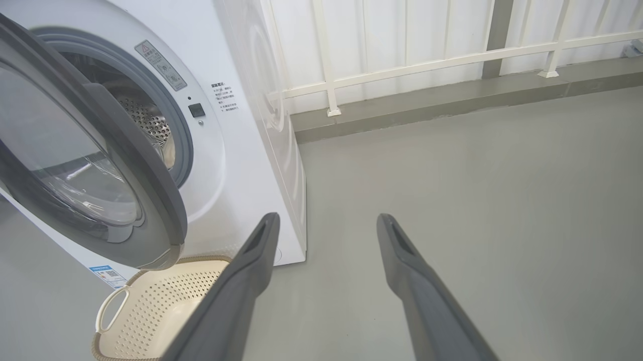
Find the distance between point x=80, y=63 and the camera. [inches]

Roughly 14.1 in from the viewpoint.

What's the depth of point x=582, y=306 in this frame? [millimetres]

Depth: 426 mm.

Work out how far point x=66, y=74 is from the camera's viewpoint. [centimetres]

Close to 22.0 cm.

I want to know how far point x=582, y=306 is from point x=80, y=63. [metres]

roughly 0.963 m

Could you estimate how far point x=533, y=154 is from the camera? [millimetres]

788 mm or so.

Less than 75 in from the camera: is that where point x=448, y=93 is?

Yep.

